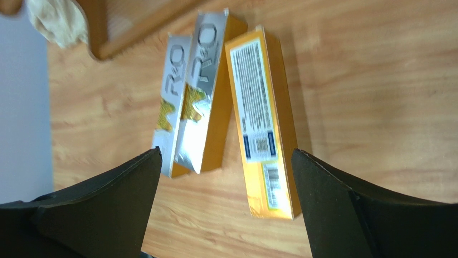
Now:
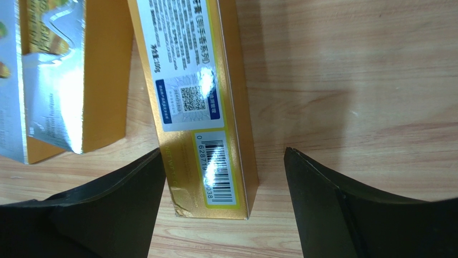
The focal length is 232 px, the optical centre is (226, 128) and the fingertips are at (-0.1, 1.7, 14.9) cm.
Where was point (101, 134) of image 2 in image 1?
[210, 163]
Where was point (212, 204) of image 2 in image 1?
[271, 207]
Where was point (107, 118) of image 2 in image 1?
[213, 154]
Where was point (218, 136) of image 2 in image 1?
[275, 166]
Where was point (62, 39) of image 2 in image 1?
[198, 114]
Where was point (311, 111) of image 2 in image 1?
[336, 157]
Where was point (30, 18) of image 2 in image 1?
[186, 104]
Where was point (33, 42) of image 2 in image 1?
[186, 114]
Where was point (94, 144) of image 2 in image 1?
[206, 169]
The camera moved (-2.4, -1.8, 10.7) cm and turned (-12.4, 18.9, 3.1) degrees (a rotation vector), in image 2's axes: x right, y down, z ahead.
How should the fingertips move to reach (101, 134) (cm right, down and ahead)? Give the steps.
Match in image 1: (210, 163)
Lens distortion: small
With the camera's turn undone = (210, 163) rotated by (12.4, -18.9, -3.1) degrees = (129, 116)
Shift in x = 129 - 101 = 28 px
Pixels from centre = 129 - 226 = -97 px
Depth = (focal length * move right - pixels from centre * move ahead) / shift = (232 * (-2.4) - (-97) * 10.7) / 28 = (-556.8 - (-1037.9)) / 28 = 481.1 / 28 = 17.2 cm
Right of the camera = (x - centre x) * depth / focal length = (101 - 226) * 17.2 / 232 = -9.3 cm
Down from the camera = (y - centre y) * depth / focal length = (134 - 128) * 17.2 / 232 = 0.4 cm
Offset = (right, down, depth) - fingertips = (-9.3, 0.4, 17.2) - (-0.1, 1.7, 14.9) = (-9.2, -1.3, 2.3) cm
Between the fingers? no
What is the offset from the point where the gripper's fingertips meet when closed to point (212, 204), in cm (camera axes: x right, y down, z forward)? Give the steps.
Match in image 1: (271, 207)
Lens distortion: small
With the camera's turn undone = (271, 207) rotated by (12.4, -18.9, -3.1) degrees = (196, 153)
Shift in y = 153 - 204 = -51 px
Pixels from centre = 153 - 128 = 25 px
Depth = (focal length * move down - pixels from centre * move ahead) / shift = (232 * (-1.8) - 25 * 10.7) / (-51) = (-417.6 - 267.5) / (-51) = -685.1 / (-51) = 13.4 cm
Right of the camera = (x - centre x) * depth / focal length = (212 - 226) * 13.4 / 232 = -0.8 cm
Down from the camera = (y - centre y) * depth / focal length = (204 - 128) * 13.4 / 232 = 4.4 cm
Offset = (right, down, depth) - fingertips = (-0.8, 4.4, 13.4) - (-0.1, 1.7, 14.9) = (-0.7, 2.7, -1.5) cm
Between the fingers? maybe
